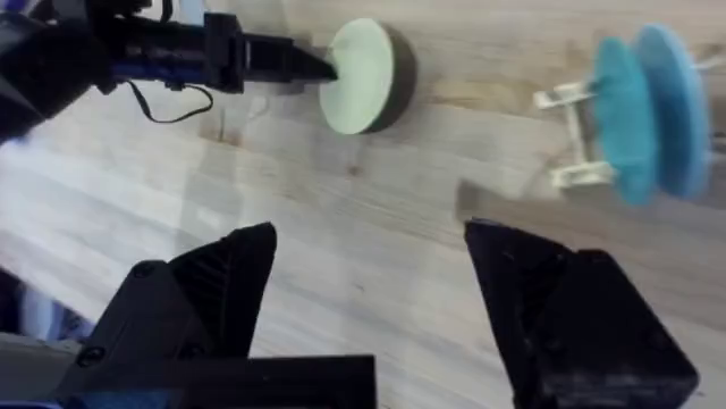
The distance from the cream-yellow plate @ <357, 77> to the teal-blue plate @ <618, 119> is 25 centimetres.
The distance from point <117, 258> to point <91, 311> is 13 centimetres.
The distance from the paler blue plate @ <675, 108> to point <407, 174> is 24 centimetres.
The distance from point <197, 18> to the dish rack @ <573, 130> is 47 centimetres.
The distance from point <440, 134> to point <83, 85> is 31 centimetres.
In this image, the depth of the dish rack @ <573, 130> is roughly 35 centimetres.
